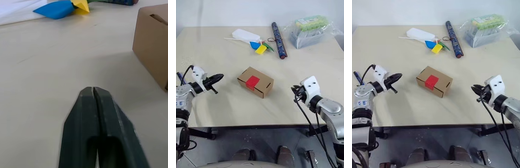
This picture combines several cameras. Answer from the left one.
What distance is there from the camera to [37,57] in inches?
8.53

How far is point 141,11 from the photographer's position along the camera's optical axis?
172mm

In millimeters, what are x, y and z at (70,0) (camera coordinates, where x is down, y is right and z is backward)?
(-193, -32, -335)

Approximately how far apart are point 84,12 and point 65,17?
0.157ft

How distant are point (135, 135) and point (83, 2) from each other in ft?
1.095

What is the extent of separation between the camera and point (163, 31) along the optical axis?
142 millimetres

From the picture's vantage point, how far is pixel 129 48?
8.20 inches

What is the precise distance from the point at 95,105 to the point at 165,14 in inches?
5.35

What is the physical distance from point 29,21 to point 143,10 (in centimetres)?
27.4

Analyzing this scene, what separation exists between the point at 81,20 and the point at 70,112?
0.274 m

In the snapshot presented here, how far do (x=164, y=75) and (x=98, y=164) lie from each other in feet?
0.361

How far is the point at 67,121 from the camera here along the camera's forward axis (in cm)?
6.7

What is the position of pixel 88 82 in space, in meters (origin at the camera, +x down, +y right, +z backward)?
(-0.002, 0.005, -0.165)

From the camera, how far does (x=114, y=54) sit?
200mm

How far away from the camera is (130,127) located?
6.3 cm

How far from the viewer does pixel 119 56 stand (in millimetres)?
197

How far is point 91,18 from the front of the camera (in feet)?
0.999

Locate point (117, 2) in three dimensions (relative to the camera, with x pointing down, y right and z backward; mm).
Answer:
(-200, 81, -355)
